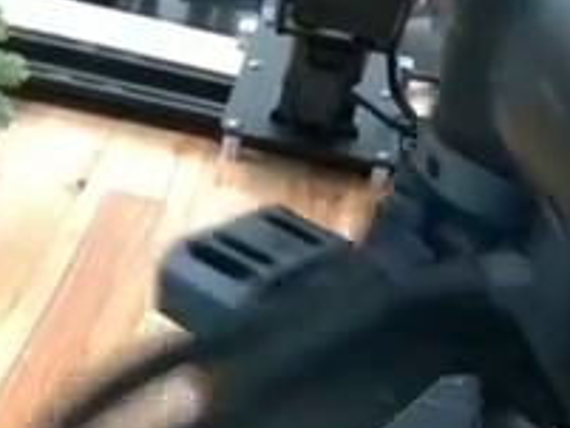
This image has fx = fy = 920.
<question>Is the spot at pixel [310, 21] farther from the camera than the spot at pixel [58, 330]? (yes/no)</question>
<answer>Yes.</answer>
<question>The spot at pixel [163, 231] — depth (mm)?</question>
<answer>Roughly 591 mm.</answer>
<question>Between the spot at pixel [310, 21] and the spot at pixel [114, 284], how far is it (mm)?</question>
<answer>Roughly 220 mm.</answer>
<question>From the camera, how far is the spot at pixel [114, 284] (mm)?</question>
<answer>Roughly 540 mm.</answer>
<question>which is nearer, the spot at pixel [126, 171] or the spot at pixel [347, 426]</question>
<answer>The spot at pixel [347, 426].</answer>
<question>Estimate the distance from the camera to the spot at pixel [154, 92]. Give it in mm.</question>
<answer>Roughly 715 mm.</answer>
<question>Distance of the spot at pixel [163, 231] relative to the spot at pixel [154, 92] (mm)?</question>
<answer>Roughly 160 mm.</answer>
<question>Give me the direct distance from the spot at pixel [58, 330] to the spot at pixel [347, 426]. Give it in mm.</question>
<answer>Roughly 354 mm.</answer>
